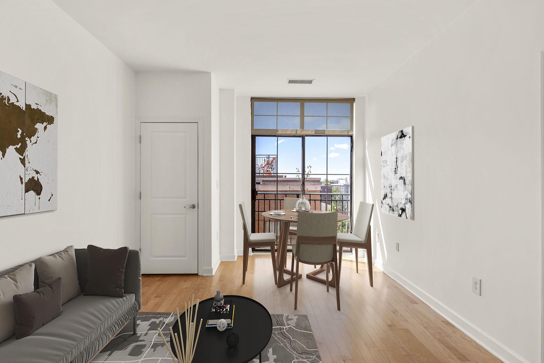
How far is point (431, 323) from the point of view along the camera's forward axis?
9.43 feet

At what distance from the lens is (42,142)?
7.68ft

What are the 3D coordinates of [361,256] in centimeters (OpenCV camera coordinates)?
(156, 131, 539)

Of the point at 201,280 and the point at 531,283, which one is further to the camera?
the point at 201,280

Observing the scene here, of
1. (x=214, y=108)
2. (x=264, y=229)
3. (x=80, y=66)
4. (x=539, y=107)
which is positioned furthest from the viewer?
(x=264, y=229)

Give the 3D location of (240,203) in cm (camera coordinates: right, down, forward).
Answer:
(-52, 35, 495)

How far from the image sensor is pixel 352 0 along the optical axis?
8.03 feet

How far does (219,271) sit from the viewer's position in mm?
4427

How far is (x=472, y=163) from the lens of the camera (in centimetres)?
263

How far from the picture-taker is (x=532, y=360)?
207 cm

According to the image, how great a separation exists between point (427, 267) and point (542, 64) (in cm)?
217

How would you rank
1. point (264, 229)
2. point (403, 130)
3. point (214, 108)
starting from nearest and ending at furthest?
1. point (403, 130)
2. point (214, 108)
3. point (264, 229)

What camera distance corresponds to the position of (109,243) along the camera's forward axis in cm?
342

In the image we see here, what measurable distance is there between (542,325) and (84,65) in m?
4.19

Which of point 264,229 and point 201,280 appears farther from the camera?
point 264,229

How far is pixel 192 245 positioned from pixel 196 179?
3.01ft

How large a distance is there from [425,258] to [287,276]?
1720 mm

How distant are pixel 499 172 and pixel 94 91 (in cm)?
373

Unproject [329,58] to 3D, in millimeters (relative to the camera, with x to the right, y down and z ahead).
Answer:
(687, -1473, 3647)

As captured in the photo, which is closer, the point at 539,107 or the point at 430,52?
the point at 539,107

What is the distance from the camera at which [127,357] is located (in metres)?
2.24

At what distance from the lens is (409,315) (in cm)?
306

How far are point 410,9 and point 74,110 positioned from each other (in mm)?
3107
